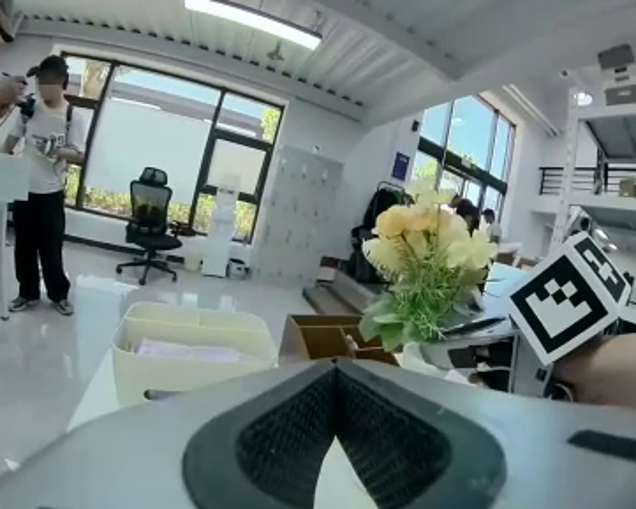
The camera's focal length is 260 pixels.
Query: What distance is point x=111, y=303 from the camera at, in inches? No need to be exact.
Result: 73
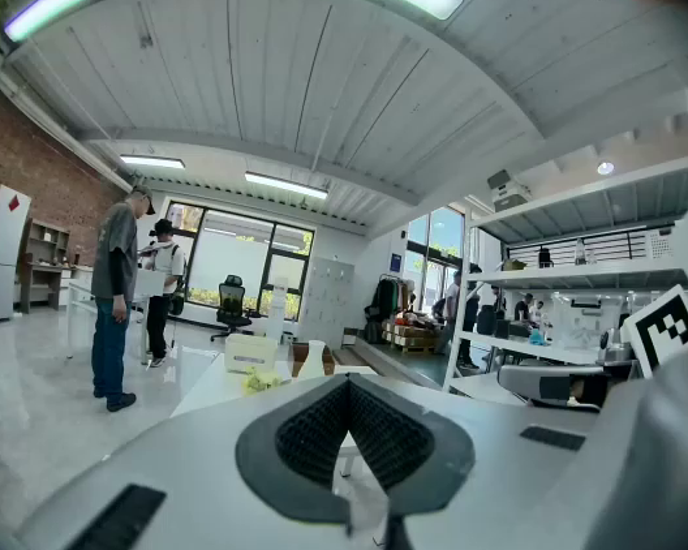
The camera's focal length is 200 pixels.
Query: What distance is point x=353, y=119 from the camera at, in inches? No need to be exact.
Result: 66
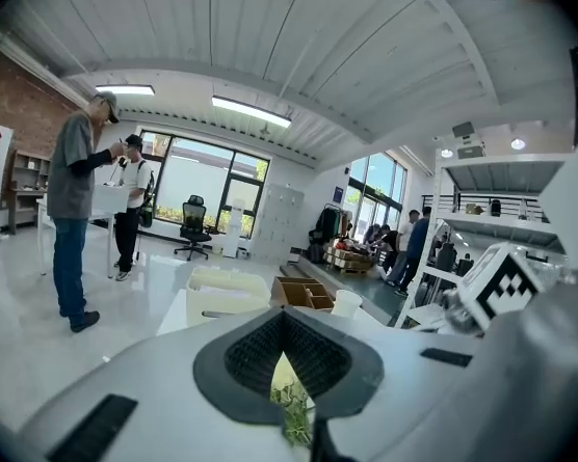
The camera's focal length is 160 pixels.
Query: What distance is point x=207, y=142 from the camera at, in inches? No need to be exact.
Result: 127
